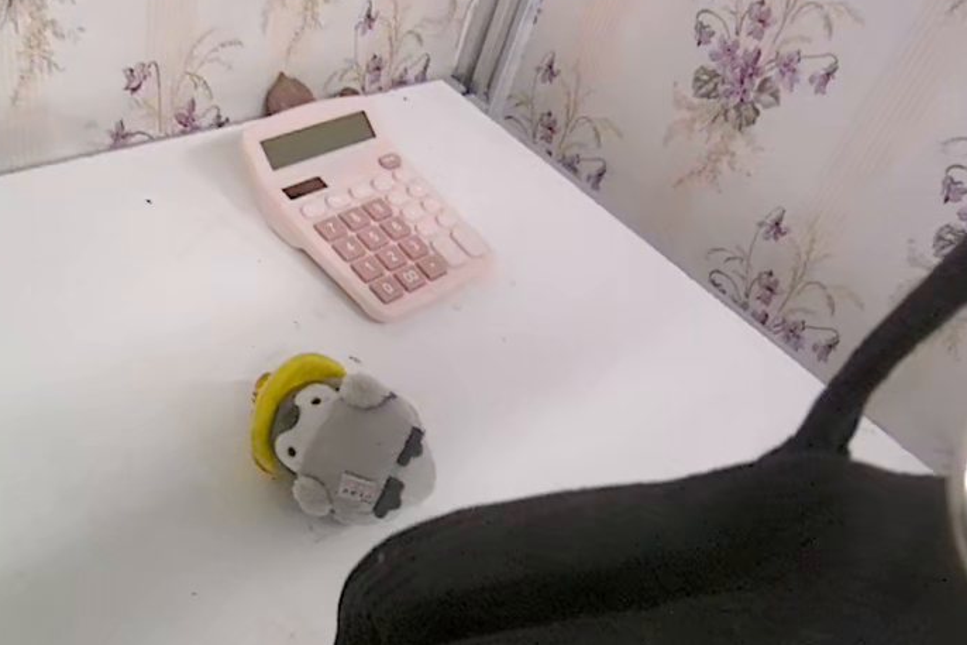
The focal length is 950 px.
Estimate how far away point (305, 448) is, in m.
0.423
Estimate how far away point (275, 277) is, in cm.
55.8
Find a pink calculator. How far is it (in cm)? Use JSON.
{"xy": [350, 202], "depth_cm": 59.5}
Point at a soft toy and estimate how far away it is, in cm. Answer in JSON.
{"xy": [340, 443], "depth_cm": 41.6}
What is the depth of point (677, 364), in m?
0.614
